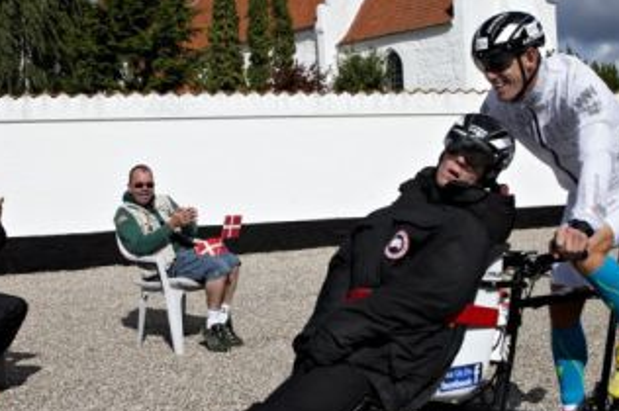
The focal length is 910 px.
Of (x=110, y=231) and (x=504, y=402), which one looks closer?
(x=504, y=402)

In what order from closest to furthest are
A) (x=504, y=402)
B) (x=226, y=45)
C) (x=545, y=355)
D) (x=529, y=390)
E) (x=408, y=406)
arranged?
(x=408, y=406) < (x=504, y=402) < (x=529, y=390) < (x=545, y=355) < (x=226, y=45)

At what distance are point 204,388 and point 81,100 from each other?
8.48 metres

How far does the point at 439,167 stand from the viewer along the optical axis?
3496 millimetres

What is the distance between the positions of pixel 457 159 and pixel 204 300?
684cm

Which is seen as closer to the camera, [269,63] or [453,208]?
[453,208]

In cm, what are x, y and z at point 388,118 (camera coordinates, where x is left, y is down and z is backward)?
(-139, -153, -1598)

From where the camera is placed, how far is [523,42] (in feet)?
12.3

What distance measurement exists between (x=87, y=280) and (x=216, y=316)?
5289 millimetres

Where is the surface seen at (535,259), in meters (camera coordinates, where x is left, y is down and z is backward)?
(-0.93, 0.22, -3.76)

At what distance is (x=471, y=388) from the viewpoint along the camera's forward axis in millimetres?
3405

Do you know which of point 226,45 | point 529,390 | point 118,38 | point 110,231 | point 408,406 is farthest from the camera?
point 226,45

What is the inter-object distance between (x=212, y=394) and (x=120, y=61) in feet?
77.6

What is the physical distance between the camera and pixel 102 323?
29.4ft

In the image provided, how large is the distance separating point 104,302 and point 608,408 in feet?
23.8

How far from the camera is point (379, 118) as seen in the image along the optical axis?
52.1 ft

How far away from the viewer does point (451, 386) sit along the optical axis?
3333 mm

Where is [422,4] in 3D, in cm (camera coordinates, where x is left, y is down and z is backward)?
(-496, -885, -4008)

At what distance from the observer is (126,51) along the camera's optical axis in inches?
1106

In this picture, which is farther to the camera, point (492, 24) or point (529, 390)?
point (529, 390)

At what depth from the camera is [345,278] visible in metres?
3.38

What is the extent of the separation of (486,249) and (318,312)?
0.65 meters

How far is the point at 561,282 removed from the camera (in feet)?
13.6
